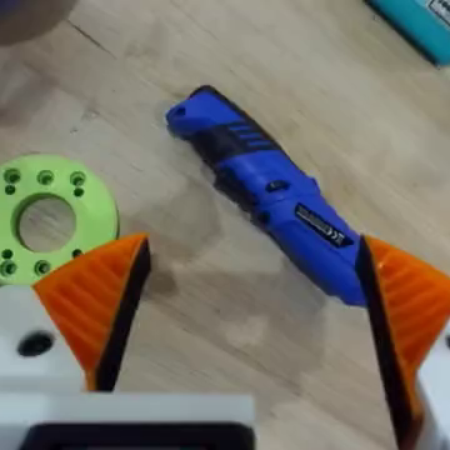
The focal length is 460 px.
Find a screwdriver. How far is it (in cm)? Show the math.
Position in the image: (270, 199)
Edge pixels: (253, 222), (303, 171)
Apparent size = sqrt((303 - 253)^2 + (222 - 171)^2) = 71 px
True size ≈ 5.0 cm
Distance = focal length * true size / apparent size = 460 * 5.0 / 71 = 32.4 cm
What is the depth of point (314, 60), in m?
0.38
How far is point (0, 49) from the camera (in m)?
0.30
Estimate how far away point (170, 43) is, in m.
0.34
